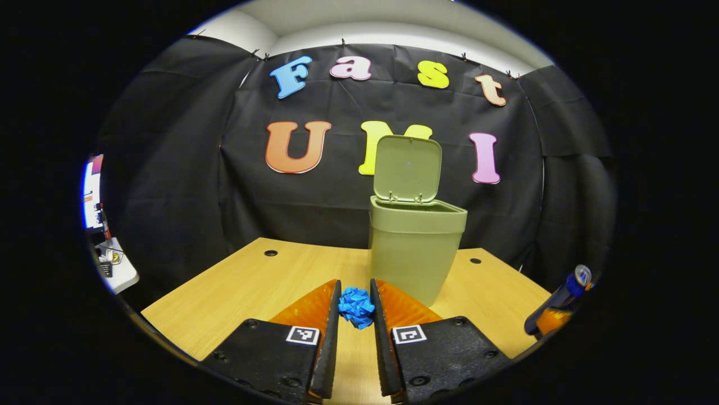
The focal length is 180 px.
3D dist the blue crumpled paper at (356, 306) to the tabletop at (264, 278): 435 millimeters
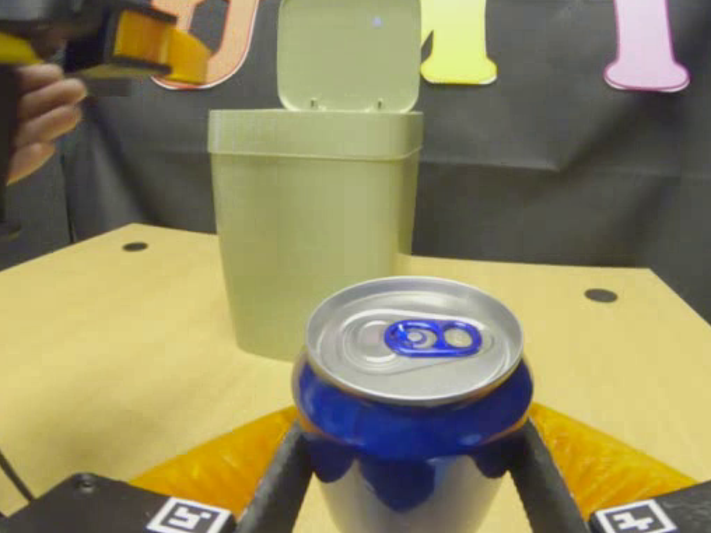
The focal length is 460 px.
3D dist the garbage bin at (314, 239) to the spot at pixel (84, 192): 943 millimeters
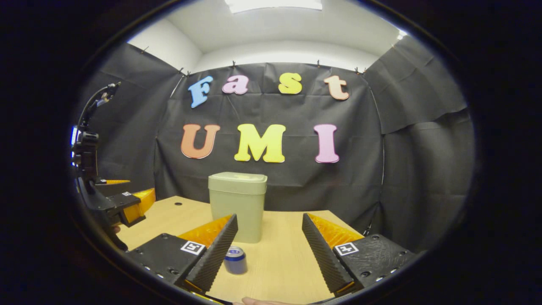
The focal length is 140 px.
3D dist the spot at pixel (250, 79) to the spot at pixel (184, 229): 1325 millimeters
